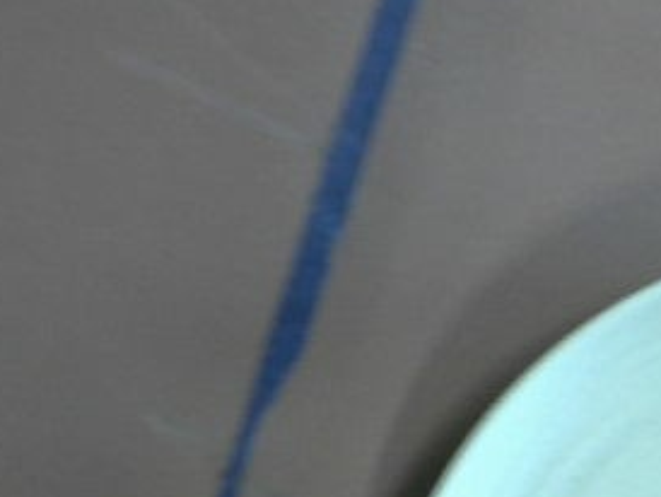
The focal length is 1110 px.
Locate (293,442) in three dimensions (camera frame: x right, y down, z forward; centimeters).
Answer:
(-0.9, 4.7, 27.0)

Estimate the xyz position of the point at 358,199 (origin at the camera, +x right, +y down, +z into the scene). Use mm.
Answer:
(7, -12, 270)

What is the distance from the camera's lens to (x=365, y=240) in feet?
0.886

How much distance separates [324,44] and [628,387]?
107mm

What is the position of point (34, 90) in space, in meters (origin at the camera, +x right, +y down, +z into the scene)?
(-0.071, -0.038, 0.263)

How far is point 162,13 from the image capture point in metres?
0.265

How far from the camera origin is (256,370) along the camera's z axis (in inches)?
10.59

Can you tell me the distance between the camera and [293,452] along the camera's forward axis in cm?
27.0

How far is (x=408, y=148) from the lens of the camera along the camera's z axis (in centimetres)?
27.0

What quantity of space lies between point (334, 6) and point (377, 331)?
0.079 metres

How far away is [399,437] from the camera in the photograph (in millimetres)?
272

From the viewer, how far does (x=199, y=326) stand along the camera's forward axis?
0.268 metres

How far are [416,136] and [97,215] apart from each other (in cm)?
7.9

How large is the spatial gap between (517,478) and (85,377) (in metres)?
0.104

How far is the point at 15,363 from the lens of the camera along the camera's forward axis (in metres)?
0.264

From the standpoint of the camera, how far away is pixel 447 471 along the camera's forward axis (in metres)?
0.274

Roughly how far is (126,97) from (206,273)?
0.047 metres
